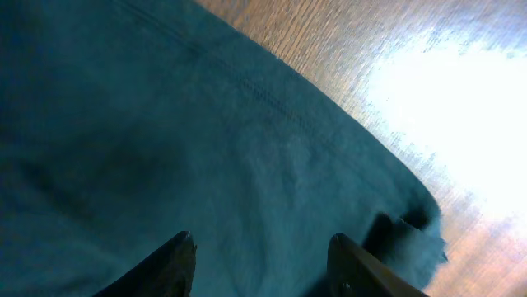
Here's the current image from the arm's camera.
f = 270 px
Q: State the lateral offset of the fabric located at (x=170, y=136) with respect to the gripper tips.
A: 5.8 cm left
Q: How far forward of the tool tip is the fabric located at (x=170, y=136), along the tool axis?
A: 8.6 cm
